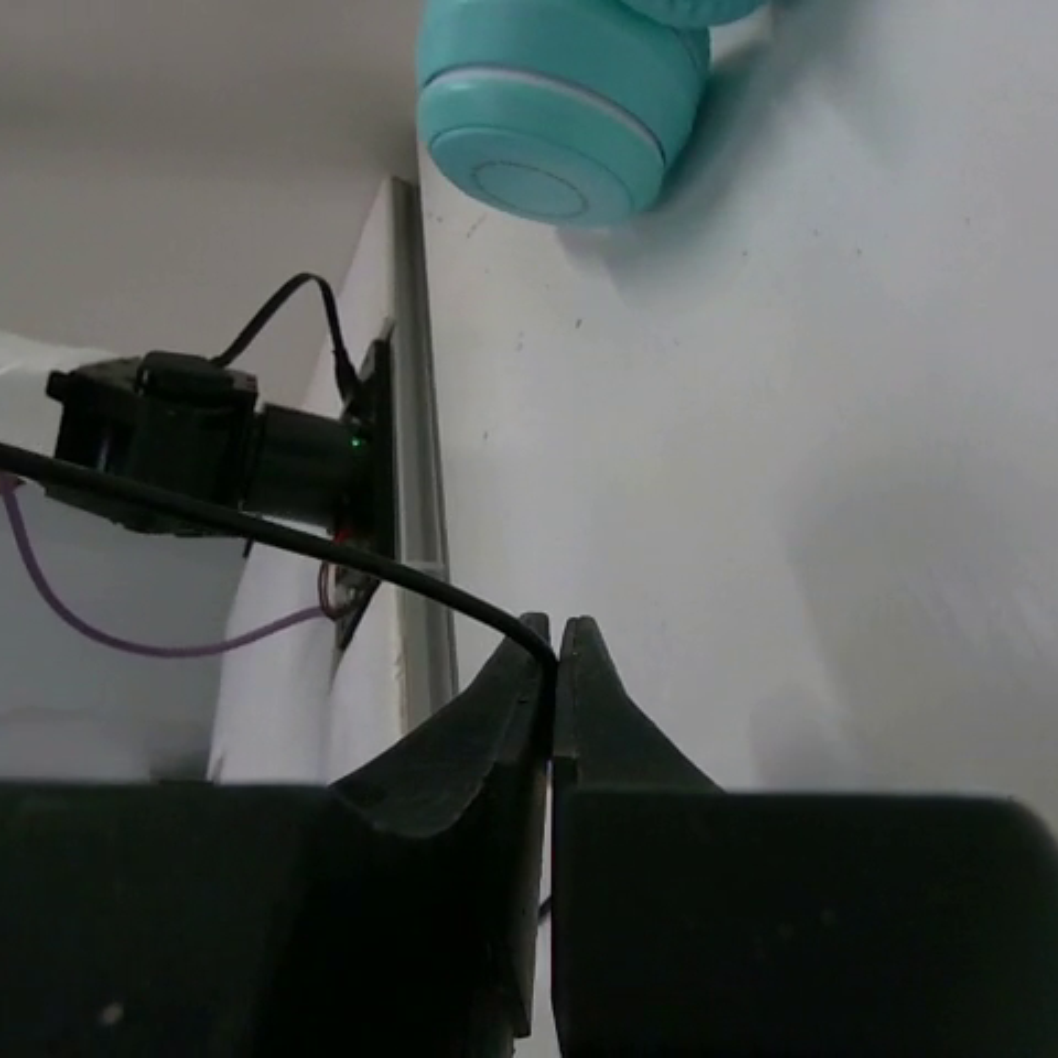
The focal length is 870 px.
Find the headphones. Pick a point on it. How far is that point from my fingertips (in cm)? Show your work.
Where the fingertips would meet: pixel (558, 634), depth ≈ 14.9 cm
Headphones: pixel (556, 109), depth ≈ 20.6 cm
Ahead = object depth - fingertip depth = 20.6 - 14.9 = 5.7 cm
Right of the fingertips ≈ -0.3 cm
Down from the fingertips ≈ -11.8 cm
Straight-line distance = sqrt(ahead^2 + right^2 + down^2) = sqrt(5.7^2 + (-0.3)^2 + (-11.8)^2) = 13.1 cm
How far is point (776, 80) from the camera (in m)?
0.211
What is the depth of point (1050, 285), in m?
0.130
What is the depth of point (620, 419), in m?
0.248
